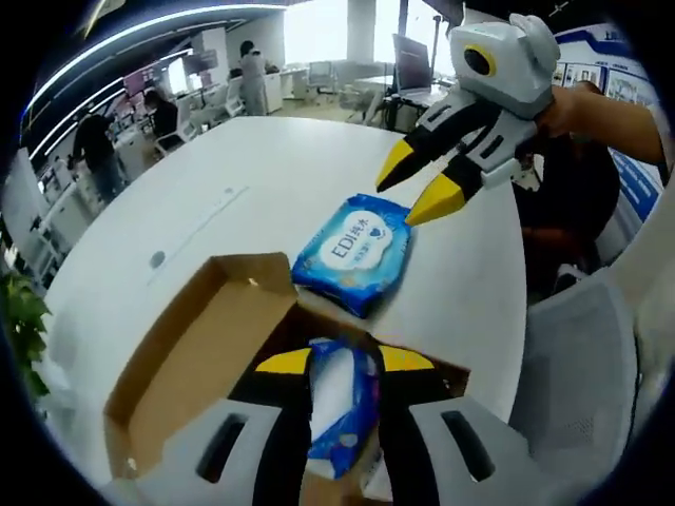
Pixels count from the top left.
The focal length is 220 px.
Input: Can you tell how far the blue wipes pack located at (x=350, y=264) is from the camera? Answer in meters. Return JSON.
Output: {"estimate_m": 0.260}
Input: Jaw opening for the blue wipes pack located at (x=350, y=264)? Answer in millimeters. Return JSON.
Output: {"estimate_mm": 113}
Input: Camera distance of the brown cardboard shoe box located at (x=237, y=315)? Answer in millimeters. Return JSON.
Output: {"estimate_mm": 197}
